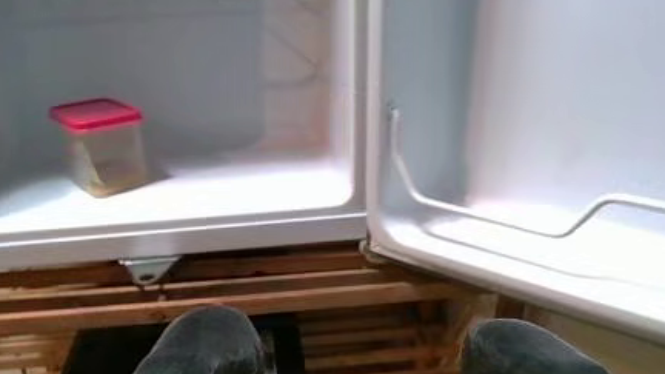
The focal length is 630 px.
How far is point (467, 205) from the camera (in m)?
0.394
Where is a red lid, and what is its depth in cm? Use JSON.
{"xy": [96, 114], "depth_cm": 54.2}
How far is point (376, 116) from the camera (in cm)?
35.9
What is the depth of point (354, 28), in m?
0.438
